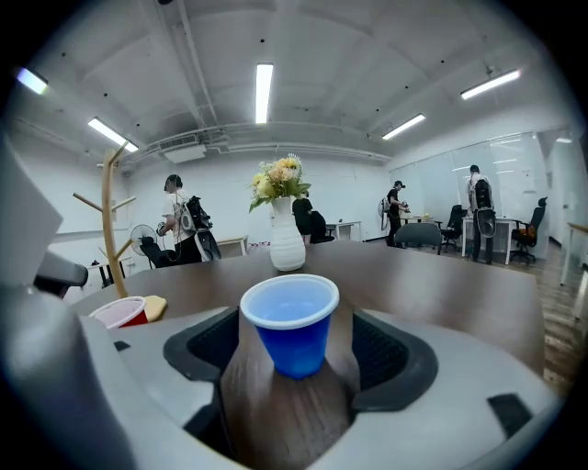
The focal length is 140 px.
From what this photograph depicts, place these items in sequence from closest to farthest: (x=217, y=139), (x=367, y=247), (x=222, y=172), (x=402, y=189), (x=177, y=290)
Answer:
(x=177, y=290)
(x=367, y=247)
(x=217, y=139)
(x=222, y=172)
(x=402, y=189)

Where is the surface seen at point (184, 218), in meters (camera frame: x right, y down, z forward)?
(-1.130, -0.237, 1.205)

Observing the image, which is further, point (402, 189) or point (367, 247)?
point (402, 189)

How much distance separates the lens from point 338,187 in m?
3.707

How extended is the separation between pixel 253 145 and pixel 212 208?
1.744m

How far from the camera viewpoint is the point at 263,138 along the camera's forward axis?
296.7cm

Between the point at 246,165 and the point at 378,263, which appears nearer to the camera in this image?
the point at 378,263

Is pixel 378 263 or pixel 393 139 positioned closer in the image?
pixel 378 263

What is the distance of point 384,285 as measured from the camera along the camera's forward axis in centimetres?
23.3

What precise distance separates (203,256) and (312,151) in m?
3.412

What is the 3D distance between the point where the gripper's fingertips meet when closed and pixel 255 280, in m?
0.263

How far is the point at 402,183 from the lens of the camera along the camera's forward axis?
3.509 m

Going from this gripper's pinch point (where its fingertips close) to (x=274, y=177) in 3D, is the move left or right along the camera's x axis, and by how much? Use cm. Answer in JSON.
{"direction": "left", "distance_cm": 4.1}

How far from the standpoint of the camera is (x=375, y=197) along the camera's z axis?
13.207 ft

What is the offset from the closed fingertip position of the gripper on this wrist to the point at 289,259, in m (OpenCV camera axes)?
(-0.003, -0.005, 0.250)

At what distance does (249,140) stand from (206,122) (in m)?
1.095

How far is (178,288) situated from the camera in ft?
1.048

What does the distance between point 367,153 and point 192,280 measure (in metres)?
4.652

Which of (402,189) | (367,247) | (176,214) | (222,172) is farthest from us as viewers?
(402,189)

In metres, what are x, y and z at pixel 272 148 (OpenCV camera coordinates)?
(-0.494, -2.137, 2.827)

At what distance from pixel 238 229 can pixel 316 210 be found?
2.060 meters

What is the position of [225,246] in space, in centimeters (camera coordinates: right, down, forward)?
(-168.9, 13.7, 322.7)

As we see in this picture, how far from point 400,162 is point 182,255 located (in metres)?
5.685

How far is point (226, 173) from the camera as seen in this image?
3021mm

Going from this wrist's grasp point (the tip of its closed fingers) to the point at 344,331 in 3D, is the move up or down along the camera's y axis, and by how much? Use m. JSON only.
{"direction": "down", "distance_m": 0.059}

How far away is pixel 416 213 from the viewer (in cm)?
323.2

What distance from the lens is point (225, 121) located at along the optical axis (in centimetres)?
241.0
